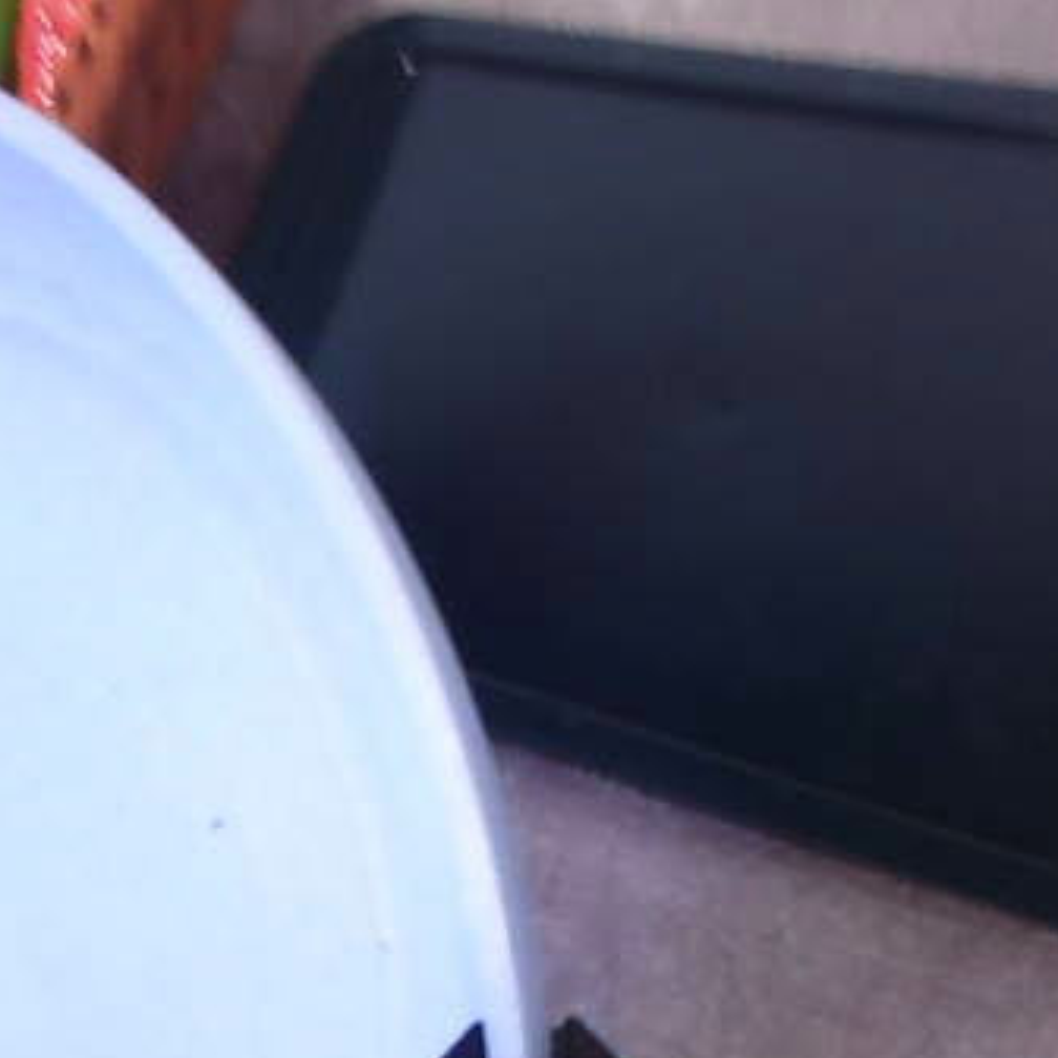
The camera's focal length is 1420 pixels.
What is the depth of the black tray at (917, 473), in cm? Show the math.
Physical size ≈ 16.1 cm
Opposite edges: (703, 802), (937, 80)
Size in the image = √((937 − 703)² + (802 − 80)²) = 759 px
Distance = focal length × physical size / size in the image = 1420 × 16.1 / 759 = 30.1 cm
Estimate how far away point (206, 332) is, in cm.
12.1
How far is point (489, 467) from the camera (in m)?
0.324
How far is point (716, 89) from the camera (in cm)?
32.2
